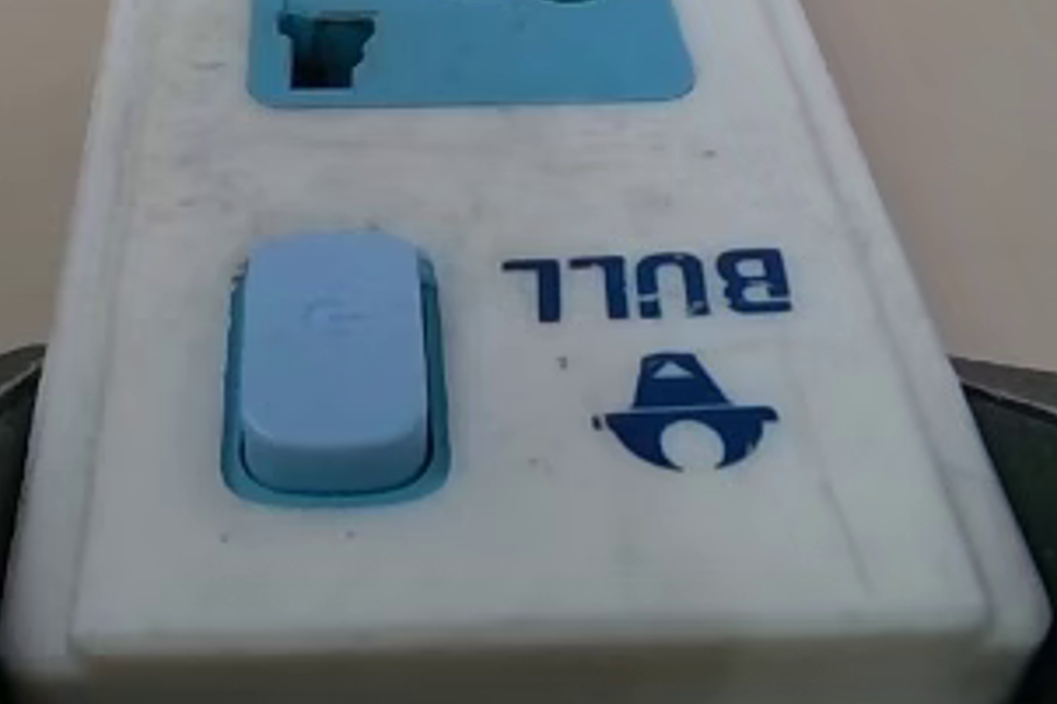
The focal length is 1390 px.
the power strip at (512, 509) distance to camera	2.9 inches
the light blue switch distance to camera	3.0 inches
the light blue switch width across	0.4 inches
